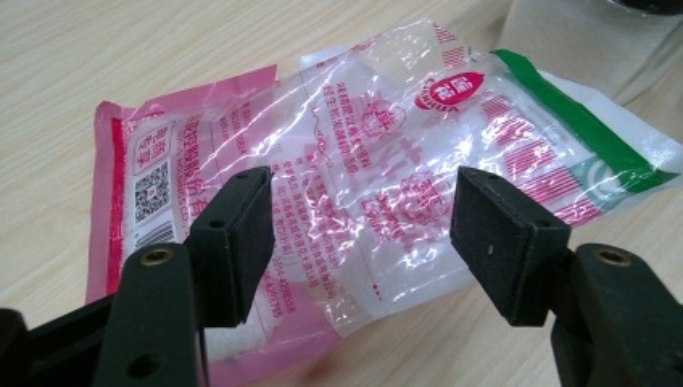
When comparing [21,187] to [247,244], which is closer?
[247,244]

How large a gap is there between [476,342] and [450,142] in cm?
8.2

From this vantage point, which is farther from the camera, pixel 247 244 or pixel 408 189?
pixel 408 189

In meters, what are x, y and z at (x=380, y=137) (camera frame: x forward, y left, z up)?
(0.148, -0.017, 0.024)

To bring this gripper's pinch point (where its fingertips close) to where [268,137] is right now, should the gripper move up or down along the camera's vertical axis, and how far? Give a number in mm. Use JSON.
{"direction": "up", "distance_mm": 25}

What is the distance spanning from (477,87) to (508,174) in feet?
0.14

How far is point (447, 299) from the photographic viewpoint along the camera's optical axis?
0.495 feet

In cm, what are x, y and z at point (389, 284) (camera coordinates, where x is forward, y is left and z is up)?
(12.2, -1.7, -3.2)

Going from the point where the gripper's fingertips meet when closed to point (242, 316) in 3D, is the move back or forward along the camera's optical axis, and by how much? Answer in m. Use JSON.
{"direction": "back", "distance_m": 0.034}

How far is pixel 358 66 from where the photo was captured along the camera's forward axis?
15.1 centimetres

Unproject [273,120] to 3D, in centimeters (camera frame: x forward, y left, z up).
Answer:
(14.9, 2.9, 3.1)

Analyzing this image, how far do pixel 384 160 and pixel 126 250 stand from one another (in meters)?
0.12

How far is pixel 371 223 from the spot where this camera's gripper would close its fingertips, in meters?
0.02

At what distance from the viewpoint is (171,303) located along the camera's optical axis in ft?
0.19

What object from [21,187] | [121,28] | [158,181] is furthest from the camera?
[121,28]

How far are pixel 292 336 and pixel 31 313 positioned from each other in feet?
0.41

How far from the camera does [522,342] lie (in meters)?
0.14

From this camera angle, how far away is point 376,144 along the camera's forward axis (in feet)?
0.48

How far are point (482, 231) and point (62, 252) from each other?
0.19 meters

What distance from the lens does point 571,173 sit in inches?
4.59

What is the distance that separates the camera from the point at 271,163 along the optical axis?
0.480ft

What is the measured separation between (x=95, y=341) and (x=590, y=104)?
165 mm

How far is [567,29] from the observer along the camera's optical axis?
0.527 ft

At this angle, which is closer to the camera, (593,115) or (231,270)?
(231,270)

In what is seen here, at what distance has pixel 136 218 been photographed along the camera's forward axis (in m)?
0.15

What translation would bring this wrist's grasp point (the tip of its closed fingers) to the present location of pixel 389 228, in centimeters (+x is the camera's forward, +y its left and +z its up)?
(2.0, -0.8, -1.1)

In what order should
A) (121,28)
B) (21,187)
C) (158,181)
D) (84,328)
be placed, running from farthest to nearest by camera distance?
(121,28) > (21,187) > (158,181) > (84,328)
